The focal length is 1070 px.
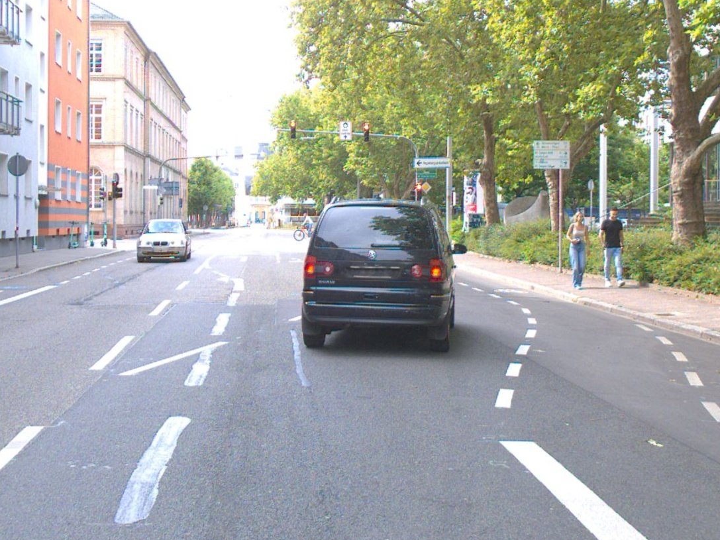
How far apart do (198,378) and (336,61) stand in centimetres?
3042

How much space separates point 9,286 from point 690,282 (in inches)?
598

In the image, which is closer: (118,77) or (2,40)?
(2,40)

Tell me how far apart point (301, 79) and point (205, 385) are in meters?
34.8

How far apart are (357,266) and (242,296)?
9152 millimetres

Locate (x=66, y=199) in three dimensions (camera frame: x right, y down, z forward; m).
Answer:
(-13.01, -2.98, 46.90)

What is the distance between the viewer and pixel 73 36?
4810 centimetres

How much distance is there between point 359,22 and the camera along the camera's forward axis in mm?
40162

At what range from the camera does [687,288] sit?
2176 cm

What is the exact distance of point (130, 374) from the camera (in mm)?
10480

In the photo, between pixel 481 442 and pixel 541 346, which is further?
pixel 541 346

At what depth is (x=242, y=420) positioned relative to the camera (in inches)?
326

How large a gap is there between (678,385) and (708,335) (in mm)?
5405

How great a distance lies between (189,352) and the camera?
12.3 metres

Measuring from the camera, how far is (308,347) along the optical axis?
41.7 feet

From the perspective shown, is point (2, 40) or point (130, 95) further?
point (130, 95)

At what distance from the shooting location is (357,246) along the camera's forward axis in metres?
11.9

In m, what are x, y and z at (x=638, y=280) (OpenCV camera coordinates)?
(6.24, 0.21, 24.33)

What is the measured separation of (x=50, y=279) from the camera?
2671 cm

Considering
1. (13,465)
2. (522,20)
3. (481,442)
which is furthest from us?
(522,20)

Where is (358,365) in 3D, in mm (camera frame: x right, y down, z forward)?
(-16, 954, 11332)

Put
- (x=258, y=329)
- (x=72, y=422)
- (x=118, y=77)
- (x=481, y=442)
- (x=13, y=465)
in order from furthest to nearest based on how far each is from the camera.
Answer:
(x=118, y=77)
(x=258, y=329)
(x=72, y=422)
(x=481, y=442)
(x=13, y=465)

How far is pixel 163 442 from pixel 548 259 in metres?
26.3
